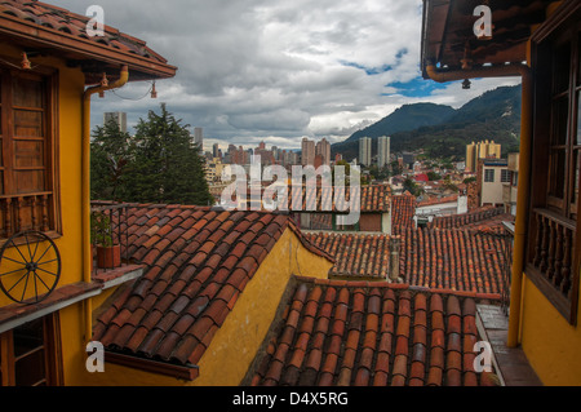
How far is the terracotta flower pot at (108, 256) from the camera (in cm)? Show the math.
Endpoints: (96, 256), (120, 256)
Physical size ~ 28.5 cm
Apparent size = 120 - 96 = 24 px
Focal length ~ 390 px
Distance = focal length * physical size / apparent size = 390 * 28.5 / 24 = 463.1 cm
